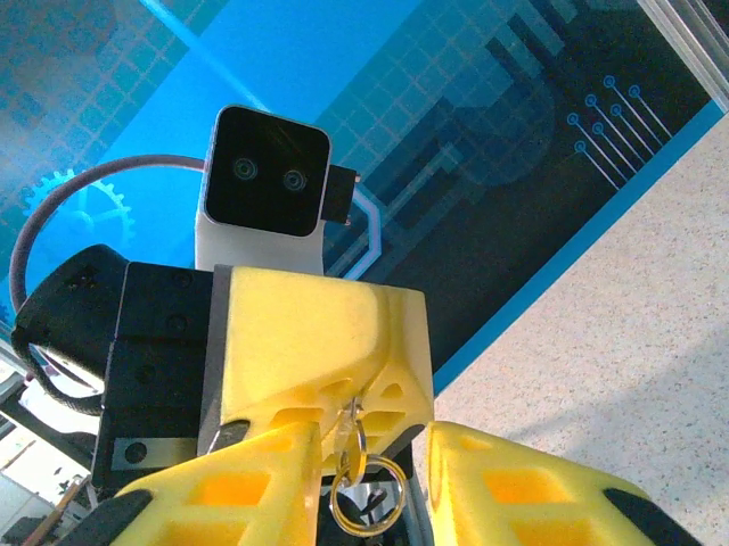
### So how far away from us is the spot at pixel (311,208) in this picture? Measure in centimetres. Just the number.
17

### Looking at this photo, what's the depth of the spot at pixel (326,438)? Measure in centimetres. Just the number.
10

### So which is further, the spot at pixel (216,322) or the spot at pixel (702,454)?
spot at pixel (702,454)

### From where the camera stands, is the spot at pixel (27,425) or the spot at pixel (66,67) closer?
spot at pixel (27,425)

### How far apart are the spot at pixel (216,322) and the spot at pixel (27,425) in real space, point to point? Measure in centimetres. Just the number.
41

